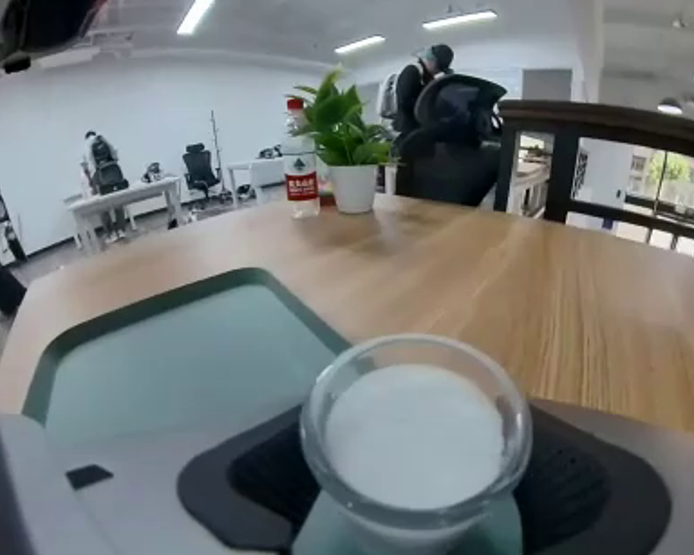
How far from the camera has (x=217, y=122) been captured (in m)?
5.073

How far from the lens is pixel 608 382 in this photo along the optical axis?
0.478ft

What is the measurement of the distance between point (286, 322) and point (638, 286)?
452 mm

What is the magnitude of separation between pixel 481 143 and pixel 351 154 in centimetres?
45.5

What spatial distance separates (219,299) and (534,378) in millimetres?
330

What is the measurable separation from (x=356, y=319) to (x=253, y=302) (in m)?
0.122

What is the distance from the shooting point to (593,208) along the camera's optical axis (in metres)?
0.526

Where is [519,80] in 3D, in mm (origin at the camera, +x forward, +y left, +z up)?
(3639, -2976, 3650)

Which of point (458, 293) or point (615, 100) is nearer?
point (458, 293)

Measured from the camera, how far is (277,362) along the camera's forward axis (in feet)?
0.745

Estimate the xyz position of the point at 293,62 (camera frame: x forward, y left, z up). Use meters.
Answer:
(5.145, 1.368, 4.656)

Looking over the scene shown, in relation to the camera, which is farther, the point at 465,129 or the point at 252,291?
the point at 465,129

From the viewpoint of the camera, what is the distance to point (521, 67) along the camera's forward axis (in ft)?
11.462

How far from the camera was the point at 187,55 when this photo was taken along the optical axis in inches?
159.84

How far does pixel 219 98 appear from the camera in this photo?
193.27 inches

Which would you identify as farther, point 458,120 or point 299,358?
point 458,120

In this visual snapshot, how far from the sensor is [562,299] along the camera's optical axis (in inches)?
9.79

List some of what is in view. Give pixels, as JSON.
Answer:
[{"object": "small clear cup", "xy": [412, 440]}]
